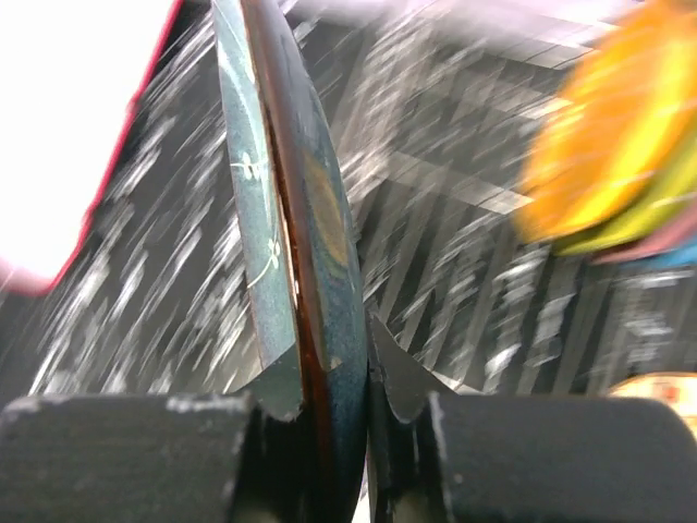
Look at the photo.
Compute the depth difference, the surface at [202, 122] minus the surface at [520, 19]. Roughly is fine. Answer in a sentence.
Relative to the surface at [520, 19], the surface at [202, 122] is further back by 10 centimeters.
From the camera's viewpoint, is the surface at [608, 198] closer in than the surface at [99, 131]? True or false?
true
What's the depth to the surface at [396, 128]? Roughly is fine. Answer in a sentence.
The picture puts the surface at [396, 128] at a depth of 48 centimeters.
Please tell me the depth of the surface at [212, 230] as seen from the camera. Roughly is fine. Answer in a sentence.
In this image, the depth of the surface at [212, 230] is roughly 50 centimeters.
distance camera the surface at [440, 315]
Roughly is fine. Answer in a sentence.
The picture puts the surface at [440, 315] at a depth of 44 centimeters.
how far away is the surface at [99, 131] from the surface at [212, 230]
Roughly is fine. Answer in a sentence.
The Euclidean distance from the surface at [212, 230] to the surface at [99, 131] measures 19 centimeters.
